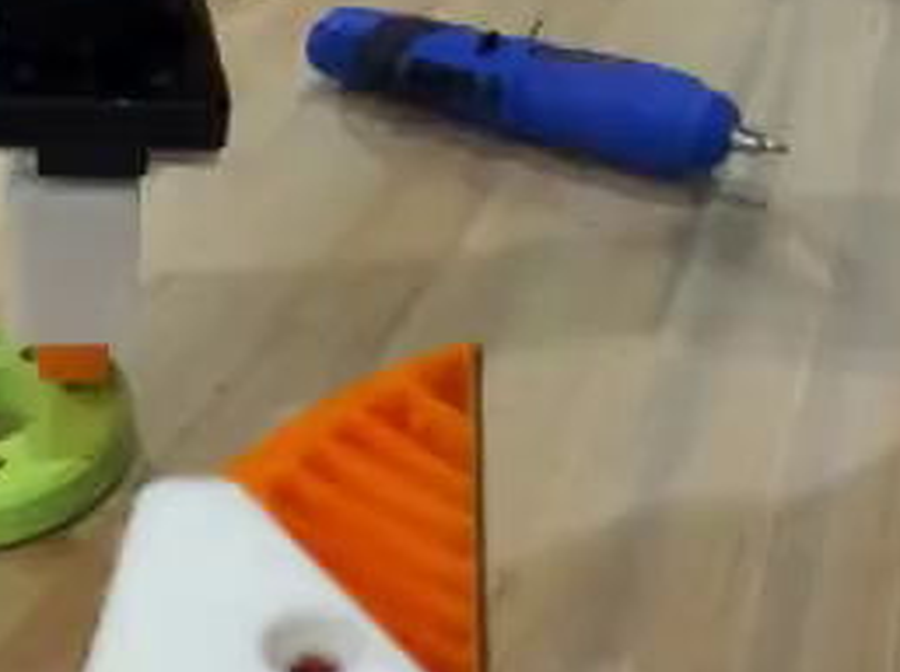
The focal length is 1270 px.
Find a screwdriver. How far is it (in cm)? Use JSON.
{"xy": [600, 106], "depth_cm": 54.9}
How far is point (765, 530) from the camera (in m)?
0.40
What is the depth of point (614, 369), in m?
0.46
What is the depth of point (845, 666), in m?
0.36
